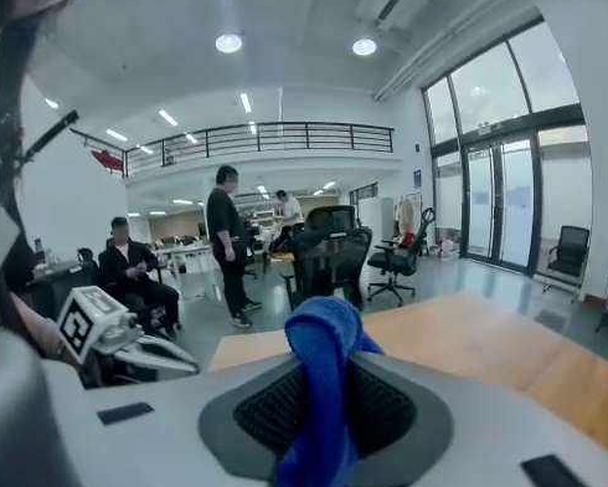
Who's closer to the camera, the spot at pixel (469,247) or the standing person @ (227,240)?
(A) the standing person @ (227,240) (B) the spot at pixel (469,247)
A
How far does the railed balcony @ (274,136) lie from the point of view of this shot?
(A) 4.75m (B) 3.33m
A
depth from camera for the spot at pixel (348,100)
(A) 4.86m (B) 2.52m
A
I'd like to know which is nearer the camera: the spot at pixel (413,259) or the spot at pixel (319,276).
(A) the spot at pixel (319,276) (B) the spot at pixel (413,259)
A
